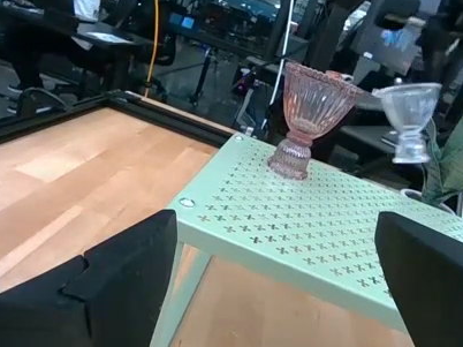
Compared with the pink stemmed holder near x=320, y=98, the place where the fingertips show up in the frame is lower.
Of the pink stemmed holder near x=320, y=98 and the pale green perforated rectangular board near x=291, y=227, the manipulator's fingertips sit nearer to the pale green perforated rectangular board.
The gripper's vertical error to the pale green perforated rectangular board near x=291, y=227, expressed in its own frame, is 6.6 cm down.
